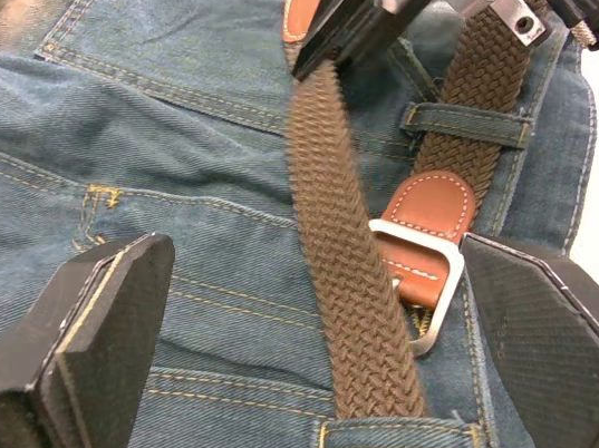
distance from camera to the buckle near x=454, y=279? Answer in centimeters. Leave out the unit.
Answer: 15.0
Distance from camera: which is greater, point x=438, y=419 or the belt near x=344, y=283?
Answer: belt near x=344, y=283
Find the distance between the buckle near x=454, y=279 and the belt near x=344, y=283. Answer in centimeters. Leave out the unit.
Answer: 3.8
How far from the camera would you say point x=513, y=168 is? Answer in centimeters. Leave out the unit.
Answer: 16.9
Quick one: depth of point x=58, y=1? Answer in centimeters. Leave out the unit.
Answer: 24.3
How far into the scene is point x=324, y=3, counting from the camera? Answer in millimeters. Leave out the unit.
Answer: 189
